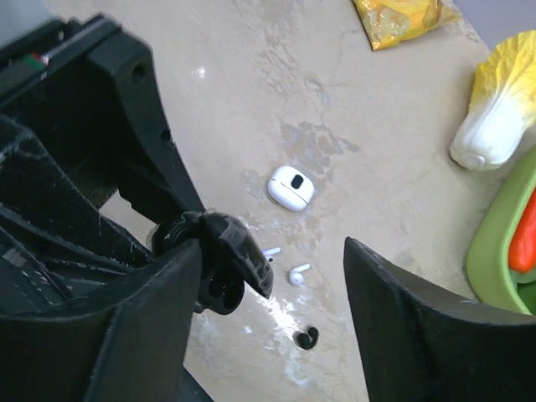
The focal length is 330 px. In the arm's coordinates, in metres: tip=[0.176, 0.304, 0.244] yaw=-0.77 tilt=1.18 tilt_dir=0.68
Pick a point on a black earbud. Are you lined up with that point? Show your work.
Black earbud: at (306, 339)
Spot straight below the gripper: (264, 250)
Error right in the image ≈ 0.100 m
Error up in the image ≈ -0.064 m
Image right, in the arm's axes = (cos(yaw), sin(yaw)) = (cos(-0.77), sin(-0.77)) = (0.718, -0.696)
Image up, in the arm's axes = (-sin(yaw), cos(yaw)) = (0.696, 0.718)
Move = error right × image right + error up × image up = 0.100 × (0.718, -0.696) + (-0.064) × (0.696, 0.718) = (0.027, -0.116) m
Target = tip + move = (0.176, 0.304) + (0.027, -0.116) = (0.203, 0.188) m
Distance to move = √(0.027² + (-0.116)²) = 0.119 m
Lined up (within 0.02 m)? 0.119 ≥ 0.02, so no
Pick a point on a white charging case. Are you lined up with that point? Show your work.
White charging case: at (291, 188)
Spot straight below the gripper: (264, 250)
Error right in the image ≈ 0.076 m
Error up in the image ≈ 0.103 m
Image right, in the arm's axes = (cos(yaw), sin(yaw)) = (cos(-0.77), sin(-0.77)) = (0.718, -0.696)
Image up, in the arm's axes = (-sin(yaw), cos(yaw)) = (0.696, 0.718)
Move = error right × image right + error up × image up = 0.076 × (0.718, -0.696) + 0.103 × (0.696, 0.718) = (0.126, 0.021) m
Target = tip + move = (0.176, 0.304) + (0.126, 0.021) = (0.302, 0.325) m
Distance to move = √(0.126² + 0.021²) = 0.128 m
Lined up (within 0.02 m)? 0.128 ≥ 0.02, so no
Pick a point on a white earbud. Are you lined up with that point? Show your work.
White earbud: at (296, 280)
Spot straight below the gripper: (264, 250)
Error right in the image ≈ 0.088 m
Error up in the image ≈ 0.000 m
Image right, in the arm's axes = (cos(yaw), sin(yaw)) = (cos(-0.77), sin(-0.77)) = (0.718, -0.696)
Image up, in the arm's axes = (-sin(yaw), cos(yaw)) = (0.696, 0.718)
Move = error right × image right + error up × image up = 0.088 × (0.718, -0.696) + 0.000 × (0.696, 0.718) = (0.063, -0.061) m
Target = tip + move = (0.176, 0.304) + (0.063, -0.061) = (0.239, 0.243) m
Distance to move = √(0.063² + (-0.061)²) = 0.088 m
Lined up (within 0.02 m)? 0.088 ≥ 0.02, so no
